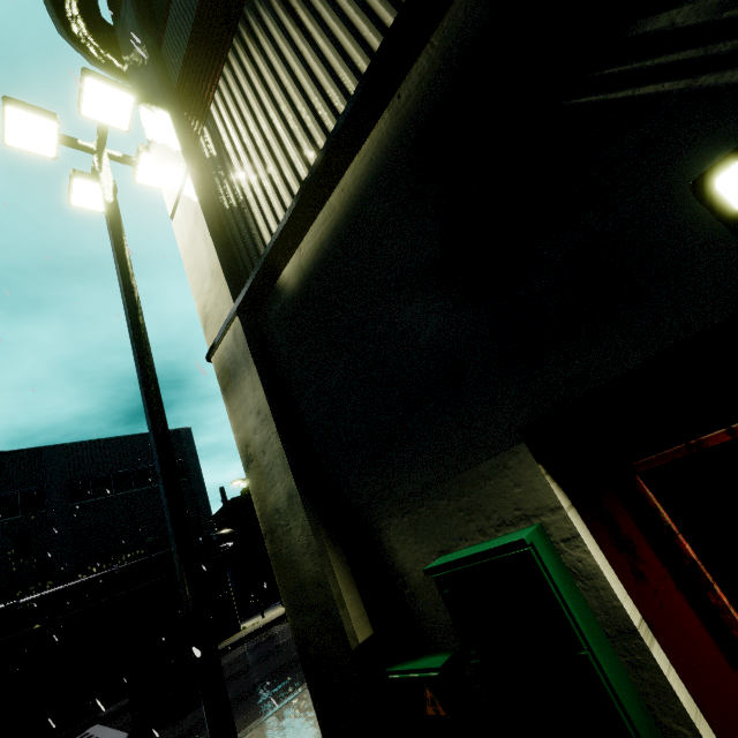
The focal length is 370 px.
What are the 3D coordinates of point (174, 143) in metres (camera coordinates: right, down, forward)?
(-2.84, -3.29, 5.39)

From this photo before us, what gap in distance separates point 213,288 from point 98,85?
4250mm

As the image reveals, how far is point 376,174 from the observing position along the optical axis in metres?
2.87

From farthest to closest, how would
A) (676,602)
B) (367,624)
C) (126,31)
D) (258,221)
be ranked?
(126,31), (258,221), (367,624), (676,602)

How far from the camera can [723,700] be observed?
1639mm

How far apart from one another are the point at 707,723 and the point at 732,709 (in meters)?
0.14

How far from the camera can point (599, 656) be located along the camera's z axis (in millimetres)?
1738

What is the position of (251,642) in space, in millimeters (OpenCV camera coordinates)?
(-6071, 14206, 19141)

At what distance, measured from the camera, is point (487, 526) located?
7.54 ft

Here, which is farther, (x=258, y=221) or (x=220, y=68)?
(x=220, y=68)

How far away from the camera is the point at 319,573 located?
125 inches

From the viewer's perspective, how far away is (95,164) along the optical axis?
6391mm

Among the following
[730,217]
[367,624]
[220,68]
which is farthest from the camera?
[220,68]

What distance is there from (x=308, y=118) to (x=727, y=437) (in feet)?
12.7

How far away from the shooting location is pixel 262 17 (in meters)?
3.99

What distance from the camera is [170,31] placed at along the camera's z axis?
5.99m

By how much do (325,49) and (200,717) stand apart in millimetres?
14947

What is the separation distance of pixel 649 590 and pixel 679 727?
0.54 m

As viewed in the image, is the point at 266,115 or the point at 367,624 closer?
the point at 367,624

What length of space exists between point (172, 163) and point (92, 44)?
17.8 ft

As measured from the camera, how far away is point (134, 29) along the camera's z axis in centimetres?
668

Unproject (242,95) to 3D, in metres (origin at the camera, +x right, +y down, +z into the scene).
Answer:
(-1.49, -3.22, 4.34)
